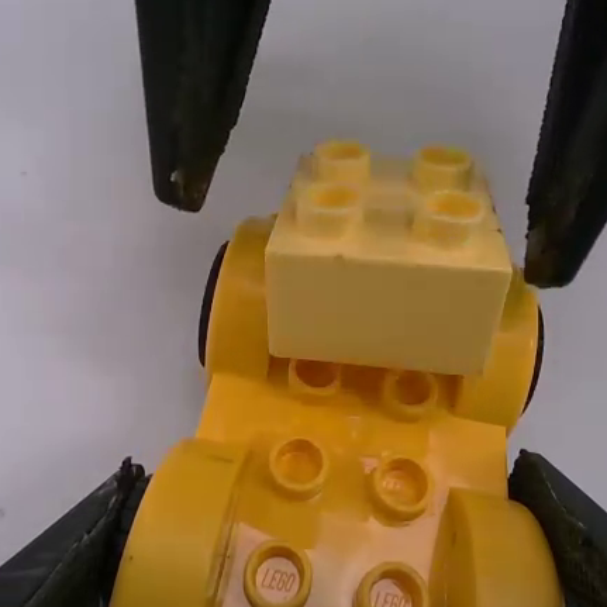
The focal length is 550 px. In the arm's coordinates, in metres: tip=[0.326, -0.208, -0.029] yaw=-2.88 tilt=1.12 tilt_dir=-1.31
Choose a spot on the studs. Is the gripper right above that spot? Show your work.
Studs: at (279, 579)
Where the gripper would land: (306, 495)
Gap right in the image: about -0.003 m
Gap up in the image: about -0.016 m
Image right, in the arm's axes = (cos(yaw), sin(yaw)) = (cos(-2.88), sin(-2.88)) = (-0.966, -0.259)
Image up, in the arm's axes = (-sin(yaw), cos(yaw)) = (0.259, -0.966)
Move = gap right * image right + gap up * image up = -0.003 * (-0.966, -0.259) + (-0.016) * (0.259, -0.966) = (-0.001, 0.016) m
Target = tip + move = (0.326, -0.208) + (-0.001, 0.016) = (0.325, -0.192) m
Length of the move = sqrt((-0.001)^2 + 0.016^2) = 0.016 m
Lined up (within 0.02 m)? 0.016 < 0.02, so yes
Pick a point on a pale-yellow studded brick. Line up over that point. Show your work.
Pale-yellow studded brick: at (386, 299)
Where the gripper would land: (306, 495)
Gap right in the image: about 0.012 m
Gap up in the image: about 0.017 m
Image right, in the arm's axes = (cos(yaw), sin(yaw)) = (cos(-2.88), sin(-2.88)) = (-0.966, -0.259)
Image up, in the arm's axes = (-sin(yaw), cos(yaw)) = (0.259, -0.966)
Move = gap right * image right + gap up * image up = 0.012 * (-0.966, -0.259) + 0.017 * (0.259, -0.966) = (-0.007, -0.020) m
Target = tip + move = (0.326, -0.208) + (-0.007, -0.020) = (0.319, -0.228) m
Length of the move = sqrt((-0.007)^2 + (-0.020)^2) = 0.021 m
Lined up before moving (within 0.02 m)? 0.021 >= 0.02, so no
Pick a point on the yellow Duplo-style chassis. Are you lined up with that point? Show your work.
Yellow Duplo-style chassis: at (378, 438)
Where the gripper would land: (306, 495)
Gap right in the image: about 0.012 m
Gap up in the image: about 0.006 m
Image right, in the arm's axes = (cos(yaw), sin(yaw)) = (cos(-2.88), sin(-2.88)) = (-0.966, -0.259)
Image up, in the arm's axes = (-sin(yaw), cos(yaw)) = (0.259, -0.966)
Move = gap right * image right + gap up * image up = 0.012 * (-0.966, -0.259) + 0.006 * (0.259, -0.966) = (-0.010, -0.009) m
Target = tip + move = (0.326, -0.208) + (-0.010, -0.009) = (0.316, -0.217) m
Length of the move = sqrt((-0.010)^2 + (-0.009)^2) = 0.013 m
Lined up (within 0.02 m)? 0.013 < 0.02, so yes
